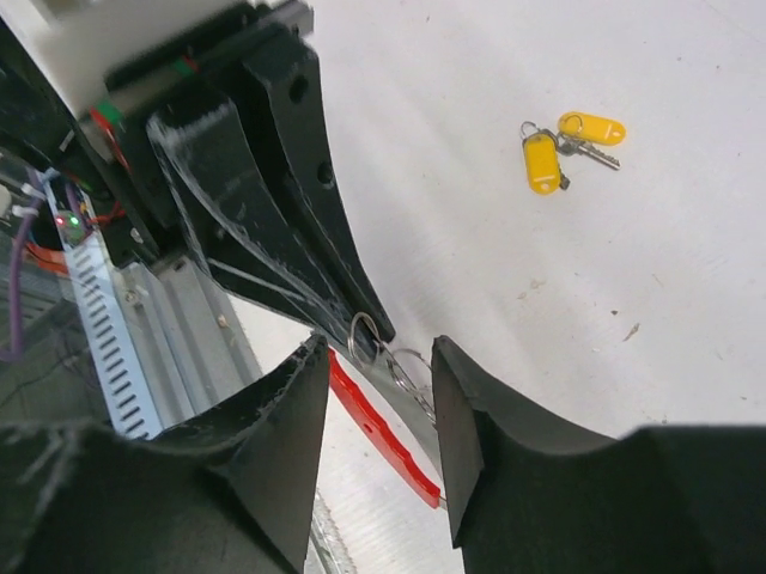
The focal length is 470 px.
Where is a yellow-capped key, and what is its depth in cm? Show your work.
Location: (583, 126)
Endpoints: (558, 120), (623, 136)
Size in pixels = √((623 − 558)² + (136 − 120)²) = 67 px
True size ≈ 4.8 cm
Depth = focal length × true size / size in pixels = 470 × 4.8 / 67 = 33.7 cm
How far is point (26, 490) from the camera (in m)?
0.03
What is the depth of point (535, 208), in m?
0.34
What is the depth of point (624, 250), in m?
0.32
